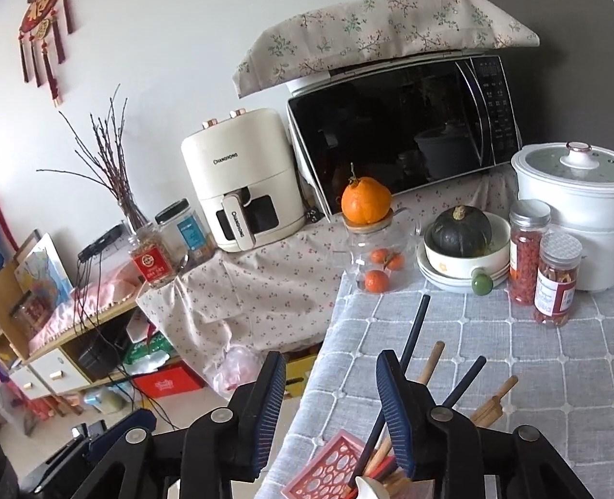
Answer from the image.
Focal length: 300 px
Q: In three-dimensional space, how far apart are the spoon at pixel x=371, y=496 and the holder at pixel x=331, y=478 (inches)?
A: About 1.9 in
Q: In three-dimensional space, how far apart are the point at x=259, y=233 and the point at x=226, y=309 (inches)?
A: About 7.6 in
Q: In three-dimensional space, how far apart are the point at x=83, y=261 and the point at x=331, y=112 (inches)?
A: About 37.7 in
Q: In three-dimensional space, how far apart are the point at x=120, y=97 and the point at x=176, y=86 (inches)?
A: About 8.0 in
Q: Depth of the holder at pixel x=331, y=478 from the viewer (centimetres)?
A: About 17.4 cm
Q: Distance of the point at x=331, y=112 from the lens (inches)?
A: About 19.0 in
